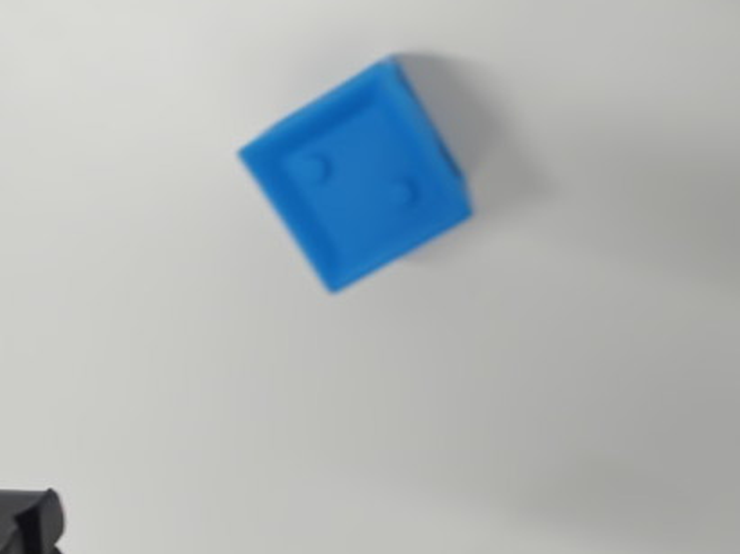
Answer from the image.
distance point 694,126 to point 656,423 (cm): 11.6
point 497,437 depth value (cm): 35.8
distance camera to point 694,126 (cm): 32.0
camera-to-point 114,382 distance (cm): 36.2
3D distance between point 42,180 and point 442,103 (cm): 14.7
